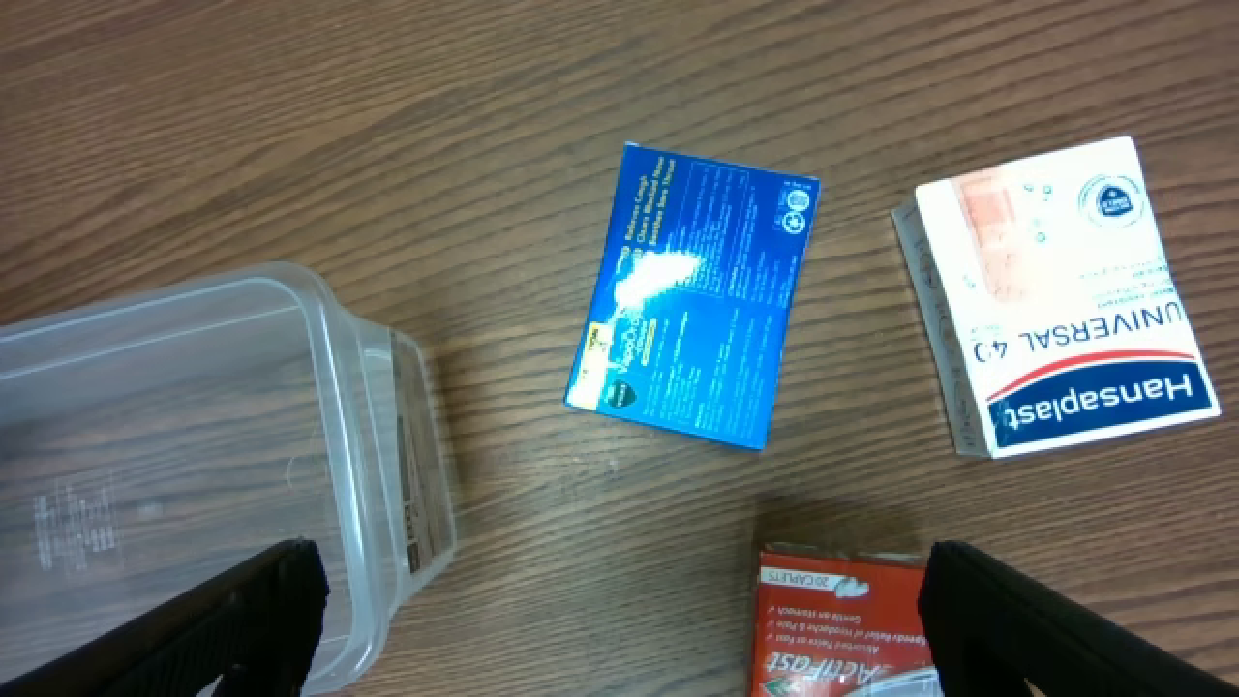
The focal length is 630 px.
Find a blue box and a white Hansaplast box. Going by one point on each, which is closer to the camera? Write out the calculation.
Blue box: pixel (711, 219), depth ≈ 25.4 cm
White Hansaplast box: pixel (1069, 359), depth ≈ 22.7 cm
Compare the depths: 22.7 < 25.4
Answer: white Hansaplast box
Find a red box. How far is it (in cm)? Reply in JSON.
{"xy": [841, 645], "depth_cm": 23.0}
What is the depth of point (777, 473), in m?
0.270
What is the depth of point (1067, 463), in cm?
25.7
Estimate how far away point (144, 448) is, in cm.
30.5
